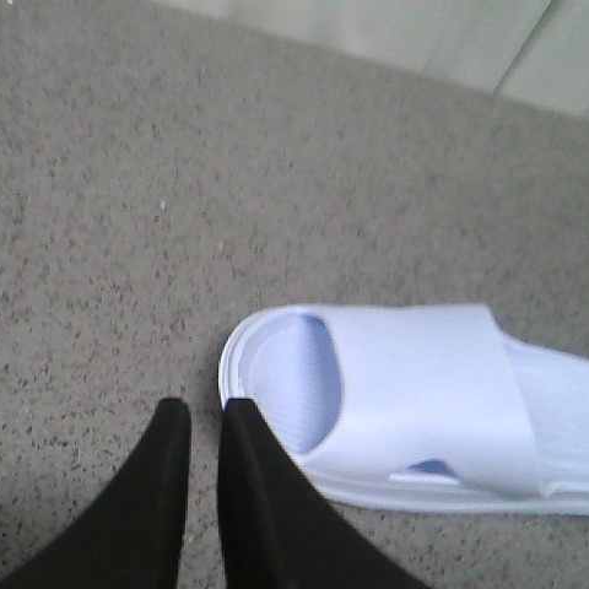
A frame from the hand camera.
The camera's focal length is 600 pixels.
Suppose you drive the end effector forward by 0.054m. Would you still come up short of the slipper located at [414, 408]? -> Yes.
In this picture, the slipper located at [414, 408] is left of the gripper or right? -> Right.
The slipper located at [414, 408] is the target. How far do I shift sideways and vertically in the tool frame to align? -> Right by 0.086m, then down by 0.069m.
